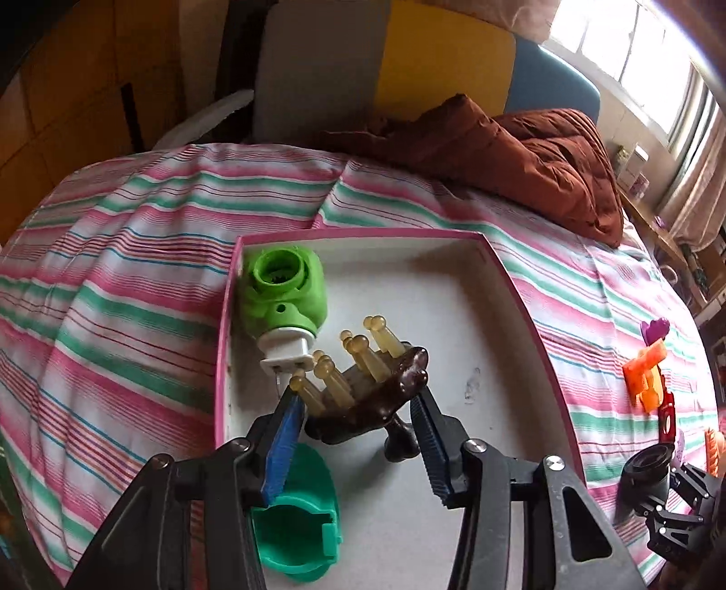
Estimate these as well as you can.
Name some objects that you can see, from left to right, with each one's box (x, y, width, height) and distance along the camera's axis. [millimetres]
1. teal plastic part: [240, 246, 87, 92]; 138 mm
2. brown puffer jacket: [315, 94, 308, 153]; 305 mm

